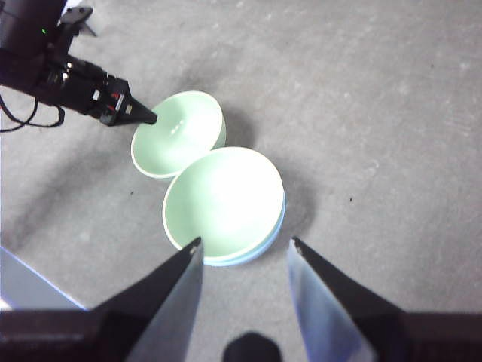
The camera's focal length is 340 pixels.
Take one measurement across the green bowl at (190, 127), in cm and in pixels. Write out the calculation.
Physical size ~ 13.5 cm
Edges: (132, 160), (219, 106)
Size in the image = sqrt((219 - 132)**2 + (160 - 106)**2) = 102 px
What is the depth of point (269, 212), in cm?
38.7
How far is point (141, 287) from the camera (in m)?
0.089
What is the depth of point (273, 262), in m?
0.388
